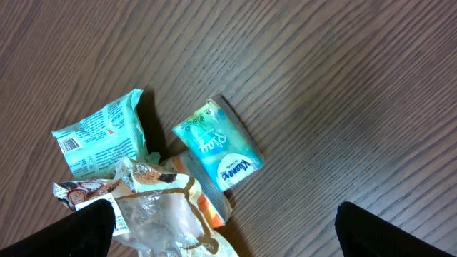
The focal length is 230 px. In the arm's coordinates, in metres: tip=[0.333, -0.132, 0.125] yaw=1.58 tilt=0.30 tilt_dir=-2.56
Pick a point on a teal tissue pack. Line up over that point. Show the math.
Teal tissue pack: pixel (217, 146)
Where the gripper would land: (247, 148)
Error right in the image ≈ -0.025 m
Error up in the image ≈ 0.000 m
Image right, in the arm's axes = (cos(yaw), sin(yaw)) = (cos(1.58), sin(1.58)) = (-0.009, 1.000)
Image up, in the arm's axes = (-sin(yaw), cos(yaw)) = (-1.000, -0.009)
Move = error right * image right + error up * image up = -0.025 * (-0.009, 1.000) + 0.000 * (-1.000, -0.009) = (0.000, -0.025) m
New position = tip + move = (0.333, -0.132) + (0.000, -0.025) = (0.333, -0.157) m
Distance to move = sqrt(0.000^2 + (-0.025)^2) = 0.025 m
Lined up to begin with (within 0.02 m)? 0.025 >= 0.02, so no
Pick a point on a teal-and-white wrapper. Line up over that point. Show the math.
Teal-and-white wrapper: pixel (103, 135)
Where the gripper would land: (247, 148)
Error right in the image ≈ -0.140 m
Error up in the image ≈ 0.002 m
Image right, in the arm's axes = (cos(yaw), sin(yaw)) = (cos(1.58), sin(1.58)) = (-0.009, 1.000)
Image up, in the arm's axes = (-sin(yaw), cos(yaw)) = (-1.000, -0.009)
Move = error right * image right + error up * image up = -0.140 * (-0.009, 1.000) + 0.002 * (-1.000, -0.009) = (-0.001, -0.140) m
New position = tip + move = (0.333, -0.132) + (-0.001, -0.140) = (0.332, -0.272) m
Distance to move = sqrt((-0.001)^2 + (-0.140)^2) = 0.140 m
Lined up to begin with (within 0.02 m)? 0.140 >= 0.02, so no
